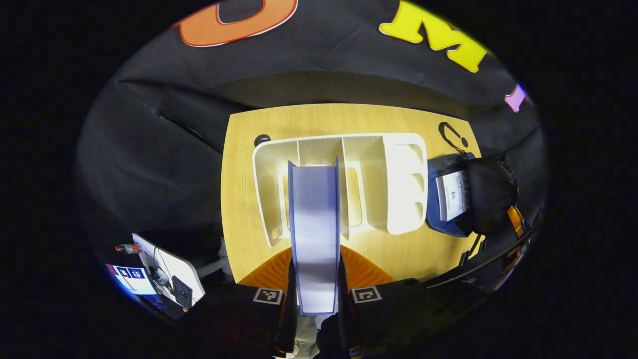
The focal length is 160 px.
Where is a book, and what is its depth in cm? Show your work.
Position in the image: (313, 234)
Opposite edges: (291, 238), (339, 237)
Span in pixels = √((339 - 291)² + (238 - 237)²) = 48 px
Actual span ≈ 3.7 cm
Depth = focal length × actual span / span in pixels = 160 × 3.7 / 48 = 12.3 cm
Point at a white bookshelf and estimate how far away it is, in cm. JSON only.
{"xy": [388, 184], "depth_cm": 27.8}
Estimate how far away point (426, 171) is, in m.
0.275
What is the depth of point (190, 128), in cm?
50.0
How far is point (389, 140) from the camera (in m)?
0.271
